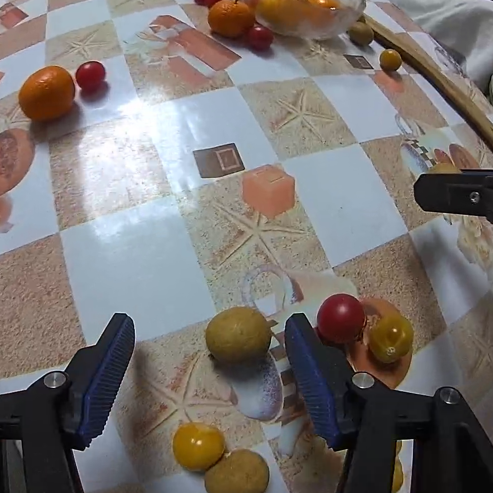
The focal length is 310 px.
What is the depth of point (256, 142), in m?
0.175
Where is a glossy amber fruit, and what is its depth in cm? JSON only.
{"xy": [198, 445], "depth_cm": 10.3}
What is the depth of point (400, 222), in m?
0.163
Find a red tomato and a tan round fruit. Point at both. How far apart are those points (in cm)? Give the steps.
Red tomato: at (341, 316), depth ≈ 12.4 cm
Tan round fruit: at (237, 334), depth ≈ 11.7 cm
Difference in the image plane ≈ 4.7 cm
Depth difference = 12.4 - 11.7 = 0.7 cm
Total distance = √(difference in the image plane² + depth difference²) = √(4.7² + 0.7²) = 4.8 cm
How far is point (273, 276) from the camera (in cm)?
14.8
